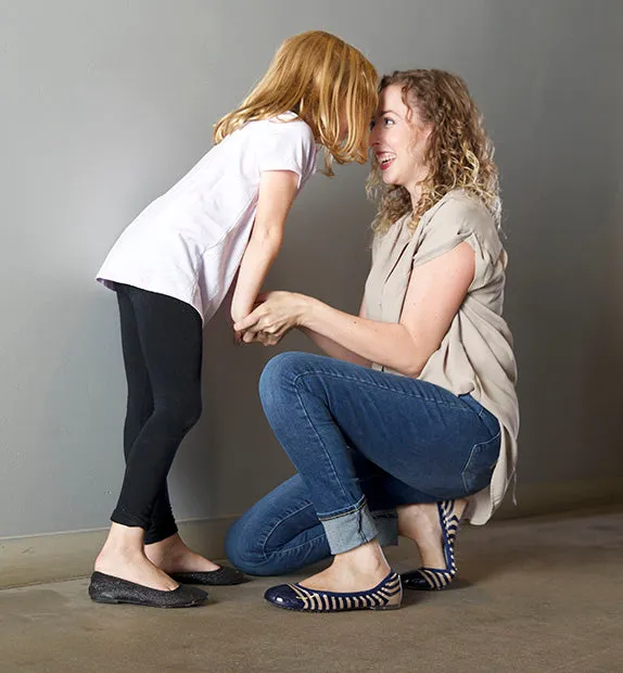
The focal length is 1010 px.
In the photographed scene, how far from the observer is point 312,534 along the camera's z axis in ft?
7.33

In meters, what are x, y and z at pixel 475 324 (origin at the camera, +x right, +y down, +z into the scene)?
(0.35, -0.03, 2.13)

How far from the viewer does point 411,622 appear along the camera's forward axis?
6.25 feet

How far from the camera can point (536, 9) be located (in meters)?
3.11

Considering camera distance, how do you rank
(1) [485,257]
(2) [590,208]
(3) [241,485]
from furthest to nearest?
(2) [590,208] > (3) [241,485] > (1) [485,257]

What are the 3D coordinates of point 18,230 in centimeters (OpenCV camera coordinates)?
(-64, -23, 221)

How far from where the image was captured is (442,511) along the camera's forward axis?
2.17 m

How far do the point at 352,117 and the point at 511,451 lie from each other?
30.5 inches

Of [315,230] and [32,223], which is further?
[315,230]

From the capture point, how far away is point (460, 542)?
2740 mm

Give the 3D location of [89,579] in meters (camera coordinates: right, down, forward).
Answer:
(-0.50, 0.55, 2.28)

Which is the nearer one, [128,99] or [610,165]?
[128,99]

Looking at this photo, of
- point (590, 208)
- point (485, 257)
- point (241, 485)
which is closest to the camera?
point (485, 257)

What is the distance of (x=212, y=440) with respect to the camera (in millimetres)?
2518

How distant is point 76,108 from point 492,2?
1380mm

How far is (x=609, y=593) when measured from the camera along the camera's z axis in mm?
2195

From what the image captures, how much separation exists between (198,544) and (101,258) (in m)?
0.74

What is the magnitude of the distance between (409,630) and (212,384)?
35.2 inches

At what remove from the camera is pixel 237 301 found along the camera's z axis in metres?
2.08

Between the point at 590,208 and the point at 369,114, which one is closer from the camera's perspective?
the point at 369,114

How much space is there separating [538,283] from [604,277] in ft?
1.02

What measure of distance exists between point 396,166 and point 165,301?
63 cm

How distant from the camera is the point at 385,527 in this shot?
7.25 ft
